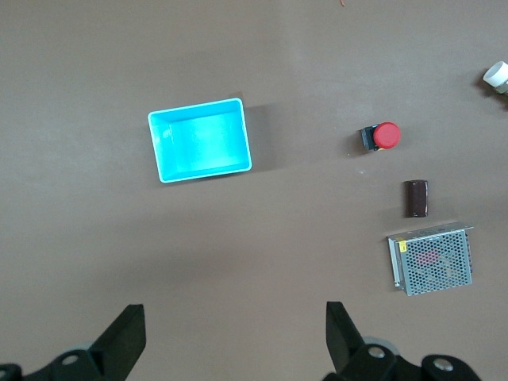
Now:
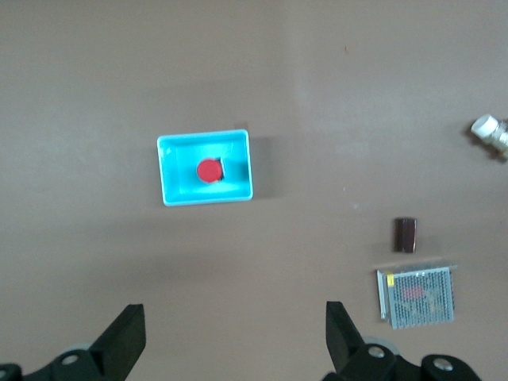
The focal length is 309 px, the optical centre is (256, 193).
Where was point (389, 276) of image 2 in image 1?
[401, 243]
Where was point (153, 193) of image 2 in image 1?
[150, 173]
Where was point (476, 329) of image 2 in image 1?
[496, 293]
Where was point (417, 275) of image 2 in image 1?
[430, 239]
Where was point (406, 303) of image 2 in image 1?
[421, 270]
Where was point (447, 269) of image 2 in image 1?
[462, 231]
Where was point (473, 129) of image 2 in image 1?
[485, 79]
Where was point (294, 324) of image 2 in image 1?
[305, 298]
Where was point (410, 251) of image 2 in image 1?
[422, 215]
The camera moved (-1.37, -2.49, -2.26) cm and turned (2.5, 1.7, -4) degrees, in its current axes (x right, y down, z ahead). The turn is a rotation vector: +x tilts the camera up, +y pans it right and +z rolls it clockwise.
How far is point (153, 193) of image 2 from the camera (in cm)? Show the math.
In image 1: (150, 173)
Lens distortion: small
Corrected for the turn = (150, 173) rotated by (-2.5, -1.7, 4) degrees = (141, 179)
Parallax in y = 179 - 193 = -14 px
Pixels from centre = 179 - 193 = -14 px
Depth = (focal length · move down - pixels from centre · move ahead) / parallax = (309 · (-2.49) - (-14) · (-2.26)) / (-14) = (-769.41 - 31.64) / (-14) = -801.05 / (-14) = 57.2 cm
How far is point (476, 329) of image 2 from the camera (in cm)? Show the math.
In image 1: (496, 293)
Lens distortion: small
Corrected for the turn = (496, 293) rotated by (-2.5, -1.7, 4) degrees = (477, 322)
Parallax in y = 322 - 329 = -7 px, too small to triangulate
Estimated depth ≈ 57.9 cm
